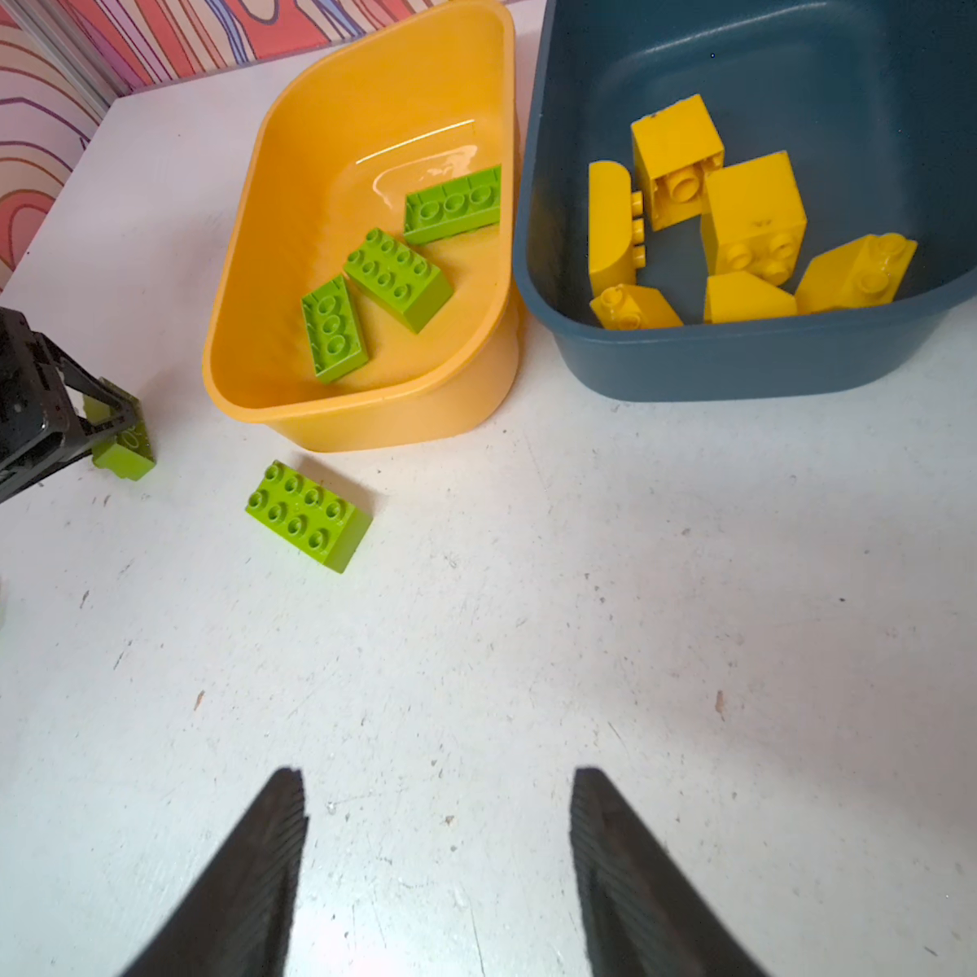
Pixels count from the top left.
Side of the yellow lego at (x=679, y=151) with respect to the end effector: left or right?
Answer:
Right.
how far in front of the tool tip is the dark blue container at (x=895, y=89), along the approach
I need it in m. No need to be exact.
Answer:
0.24 m.
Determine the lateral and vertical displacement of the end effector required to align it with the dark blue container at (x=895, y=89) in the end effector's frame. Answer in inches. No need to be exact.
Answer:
9 in to the right; 5 in up.
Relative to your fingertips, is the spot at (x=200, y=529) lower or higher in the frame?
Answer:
Higher.
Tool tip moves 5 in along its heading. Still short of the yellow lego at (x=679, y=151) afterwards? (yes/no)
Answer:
Yes.
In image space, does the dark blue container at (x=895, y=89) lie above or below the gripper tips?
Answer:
Above.
